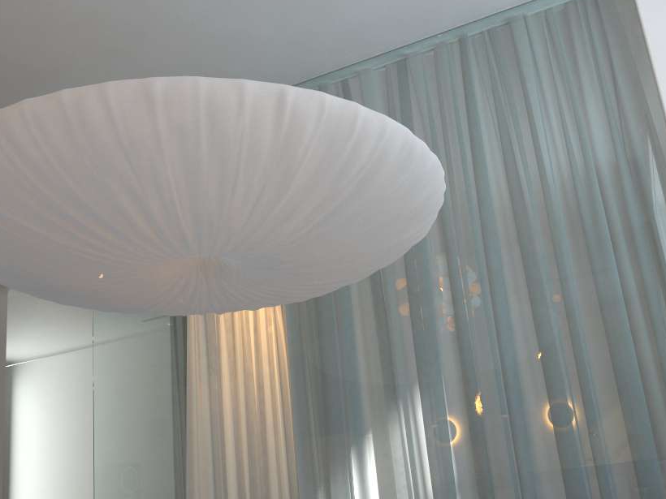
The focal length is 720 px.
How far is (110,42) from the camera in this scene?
10.5 feet

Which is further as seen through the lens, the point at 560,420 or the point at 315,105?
the point at 560,420

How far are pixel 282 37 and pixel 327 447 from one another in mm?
1817

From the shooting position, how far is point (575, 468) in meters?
2.59

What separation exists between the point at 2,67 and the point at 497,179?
7.34ft

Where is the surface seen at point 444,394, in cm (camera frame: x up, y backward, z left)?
(-59, -288, -45)

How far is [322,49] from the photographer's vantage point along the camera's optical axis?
3.38 metres

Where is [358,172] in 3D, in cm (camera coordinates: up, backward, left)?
(18, -172, -6)

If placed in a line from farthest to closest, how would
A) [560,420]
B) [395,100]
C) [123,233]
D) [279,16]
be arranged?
[395,100]
[279,16]
[560,420]
[123,233]

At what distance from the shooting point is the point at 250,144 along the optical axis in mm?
1560

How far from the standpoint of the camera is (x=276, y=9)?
3.09 meters

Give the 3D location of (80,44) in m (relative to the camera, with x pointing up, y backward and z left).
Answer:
(0.88, -3.18, 1.09)

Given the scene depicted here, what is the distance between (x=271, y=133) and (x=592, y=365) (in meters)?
1.71

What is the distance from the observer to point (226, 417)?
3282 millimetres

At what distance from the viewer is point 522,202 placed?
9.71ft

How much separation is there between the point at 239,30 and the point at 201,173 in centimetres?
179

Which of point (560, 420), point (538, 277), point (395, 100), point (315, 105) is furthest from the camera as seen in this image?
point (395, 100)

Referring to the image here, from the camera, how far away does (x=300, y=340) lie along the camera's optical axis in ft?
10.6

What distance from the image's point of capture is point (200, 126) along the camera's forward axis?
151cm

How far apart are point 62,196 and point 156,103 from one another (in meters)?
0.34

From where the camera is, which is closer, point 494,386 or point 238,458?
point 494,386

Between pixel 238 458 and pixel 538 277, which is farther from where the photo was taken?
pixel 238 458

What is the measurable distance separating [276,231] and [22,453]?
7498mm
